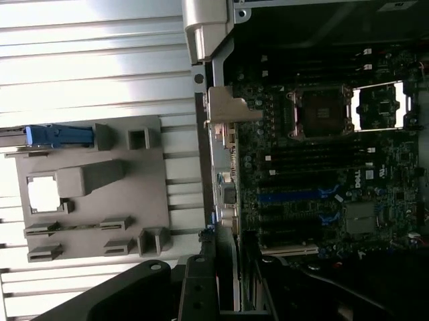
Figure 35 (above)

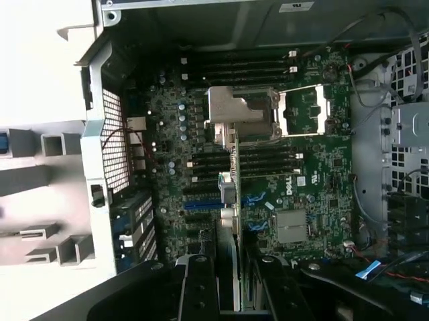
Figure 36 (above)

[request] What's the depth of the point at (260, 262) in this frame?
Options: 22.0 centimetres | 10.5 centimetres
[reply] 10.5 centimetres
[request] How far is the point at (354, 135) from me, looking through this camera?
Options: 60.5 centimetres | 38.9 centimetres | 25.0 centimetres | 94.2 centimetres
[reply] 38.9 centimetres
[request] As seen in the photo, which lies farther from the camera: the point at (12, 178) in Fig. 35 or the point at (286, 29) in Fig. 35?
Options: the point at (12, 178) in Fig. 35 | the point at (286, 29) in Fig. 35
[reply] the point at (12, 178) in Fig. 35
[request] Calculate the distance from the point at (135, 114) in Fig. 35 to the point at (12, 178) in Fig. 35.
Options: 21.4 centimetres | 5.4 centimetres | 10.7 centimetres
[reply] 21.4 centimetres
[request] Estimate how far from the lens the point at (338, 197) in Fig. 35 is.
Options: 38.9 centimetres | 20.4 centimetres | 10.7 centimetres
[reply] 38.9 centimetres
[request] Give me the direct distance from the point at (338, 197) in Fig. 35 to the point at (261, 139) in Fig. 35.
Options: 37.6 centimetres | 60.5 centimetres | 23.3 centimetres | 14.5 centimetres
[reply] 14.5 centimetres
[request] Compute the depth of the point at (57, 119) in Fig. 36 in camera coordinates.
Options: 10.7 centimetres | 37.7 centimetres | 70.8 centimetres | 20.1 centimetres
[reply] 37.7 centimetres
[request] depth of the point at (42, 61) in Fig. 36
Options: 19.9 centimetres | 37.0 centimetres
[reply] 37.0 centimetres
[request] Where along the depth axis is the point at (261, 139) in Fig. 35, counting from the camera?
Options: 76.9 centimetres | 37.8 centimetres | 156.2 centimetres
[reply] 37.8 centimetres
